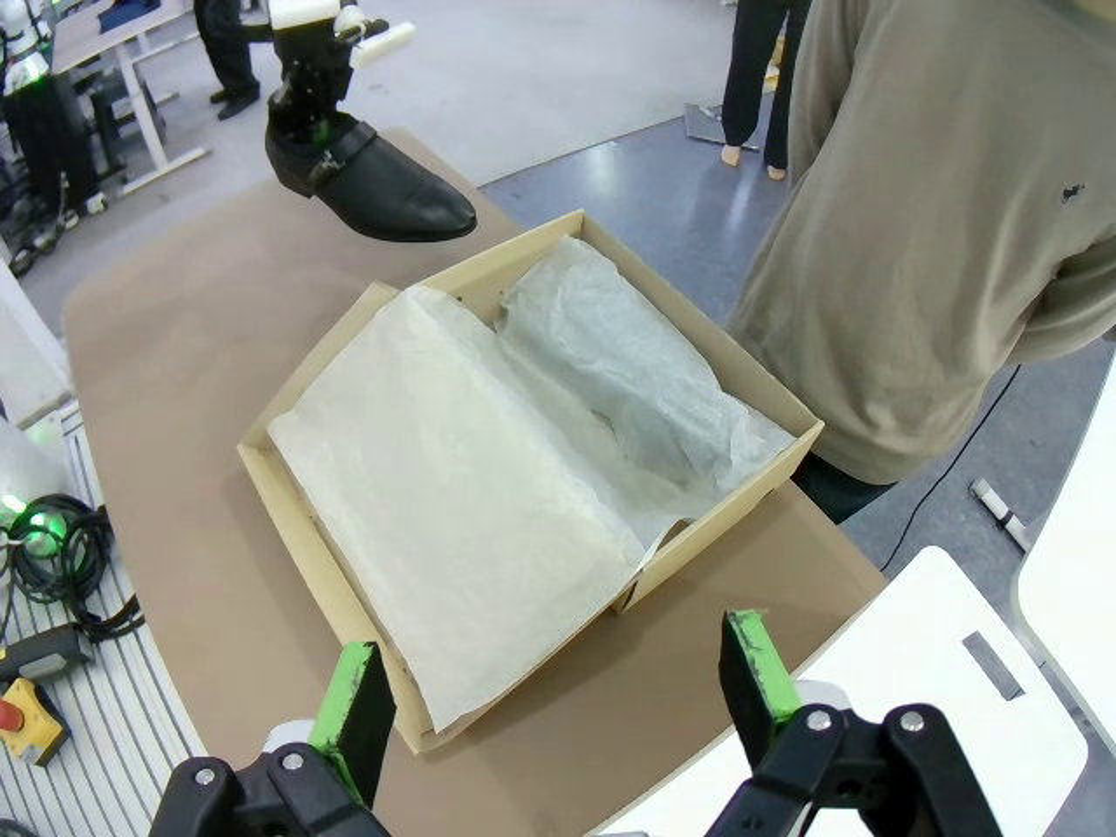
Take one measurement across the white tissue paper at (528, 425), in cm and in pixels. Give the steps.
Real size ≈ 36.2 cm
Edge pixels: (359, 582), (653, 311)
Apparent size = √((653 - 359)² + (582 - 311)²) = 400 px
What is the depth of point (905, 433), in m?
0.612
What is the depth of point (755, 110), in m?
2.318
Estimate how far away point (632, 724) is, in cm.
47.5
